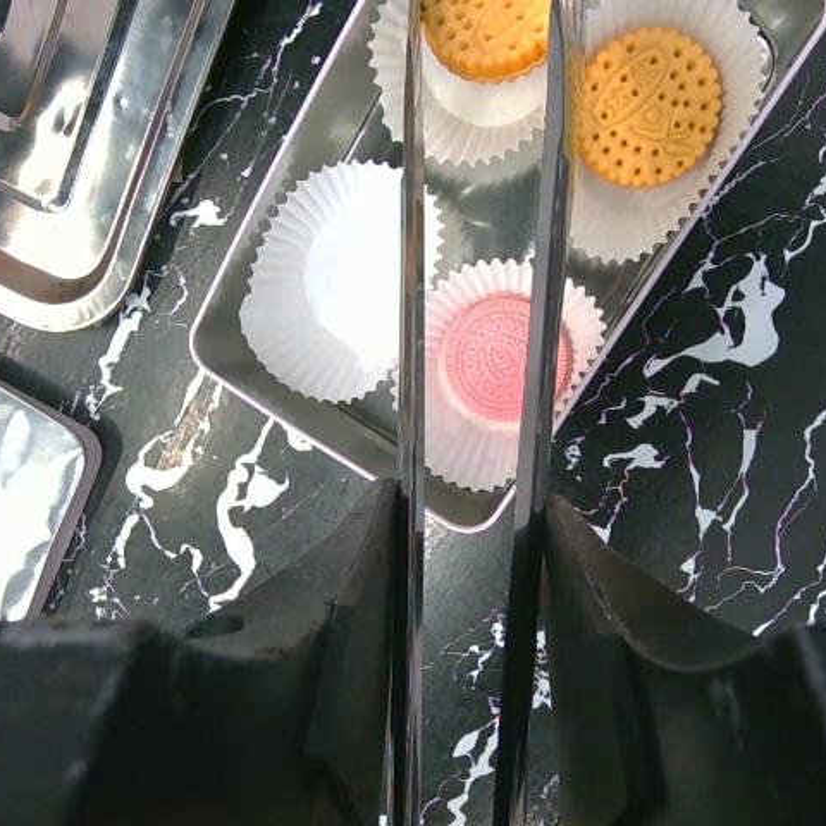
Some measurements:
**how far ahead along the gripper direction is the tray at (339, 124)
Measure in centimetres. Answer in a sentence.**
For the fingertips to be even with the tray at (339, 124), the arm must advance 13.1 centimeters.

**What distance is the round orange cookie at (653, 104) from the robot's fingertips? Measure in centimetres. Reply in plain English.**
Straight-line range from the fingertips to the round orange cookie at (653, 104): 15.0 centimeters.

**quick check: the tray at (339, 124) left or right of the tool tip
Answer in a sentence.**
Compared with the jaws, the tray at (339, 124) is off to the left.

